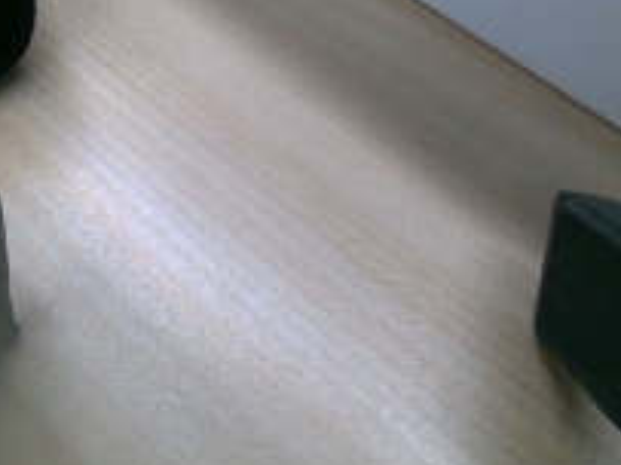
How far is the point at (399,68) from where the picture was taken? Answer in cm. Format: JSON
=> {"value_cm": 12.8}
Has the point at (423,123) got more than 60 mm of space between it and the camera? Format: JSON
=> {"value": true}
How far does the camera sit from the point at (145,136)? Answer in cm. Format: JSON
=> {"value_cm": 11.5}
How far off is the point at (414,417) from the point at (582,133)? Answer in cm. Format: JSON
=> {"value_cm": 6.1}
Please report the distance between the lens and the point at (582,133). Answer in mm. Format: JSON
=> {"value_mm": 126}
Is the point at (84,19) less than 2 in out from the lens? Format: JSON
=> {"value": false}
